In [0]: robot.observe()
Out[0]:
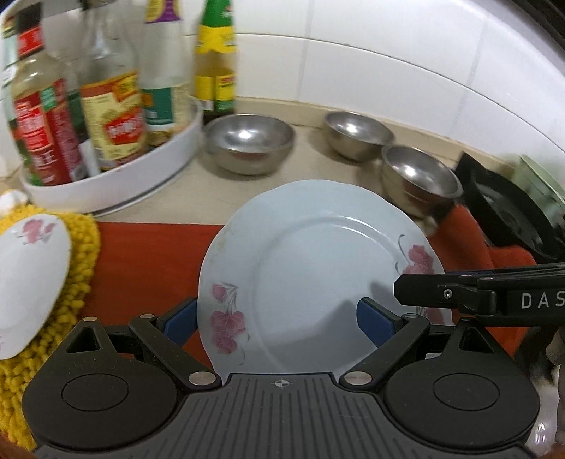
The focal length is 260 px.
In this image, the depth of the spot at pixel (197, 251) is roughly 24.3 cm.
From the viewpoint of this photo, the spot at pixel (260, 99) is 43.7 cm away.
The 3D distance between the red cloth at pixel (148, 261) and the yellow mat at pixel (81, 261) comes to 7.1 cm.
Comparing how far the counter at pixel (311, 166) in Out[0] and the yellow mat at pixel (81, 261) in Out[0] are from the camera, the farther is the counter.
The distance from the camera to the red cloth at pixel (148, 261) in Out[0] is 22.7 cm.
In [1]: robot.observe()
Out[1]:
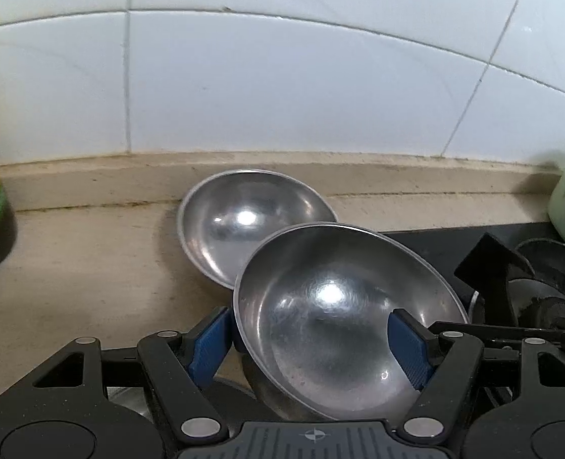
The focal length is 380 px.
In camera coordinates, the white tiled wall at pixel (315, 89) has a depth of 30.3 cm.
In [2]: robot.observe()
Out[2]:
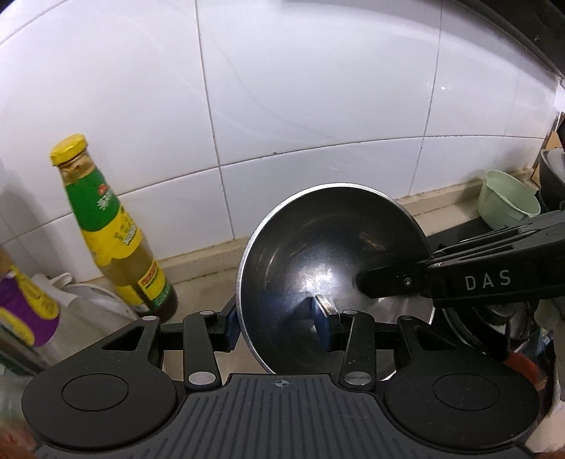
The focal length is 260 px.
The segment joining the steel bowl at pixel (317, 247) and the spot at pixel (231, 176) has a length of 20.0 cm.
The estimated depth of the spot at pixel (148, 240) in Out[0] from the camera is 24.4 cm.
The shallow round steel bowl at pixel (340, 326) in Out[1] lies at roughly 18.8 cm from the camera.
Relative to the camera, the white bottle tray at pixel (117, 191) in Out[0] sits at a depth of 24.5 cm.
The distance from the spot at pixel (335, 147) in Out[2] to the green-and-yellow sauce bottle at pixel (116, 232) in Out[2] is 28.8 cm.
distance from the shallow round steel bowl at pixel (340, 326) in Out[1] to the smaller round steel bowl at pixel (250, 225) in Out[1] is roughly 12.7 cm
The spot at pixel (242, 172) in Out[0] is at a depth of 30.4 cm.
